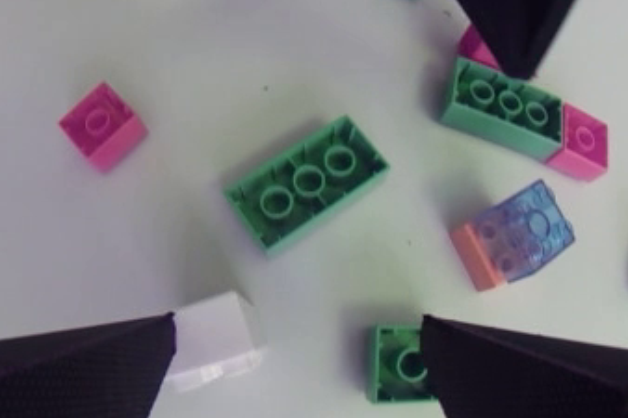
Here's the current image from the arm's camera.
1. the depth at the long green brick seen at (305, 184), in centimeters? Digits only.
18.0
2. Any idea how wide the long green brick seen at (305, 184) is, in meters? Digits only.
0.033
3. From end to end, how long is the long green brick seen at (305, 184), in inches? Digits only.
2.5
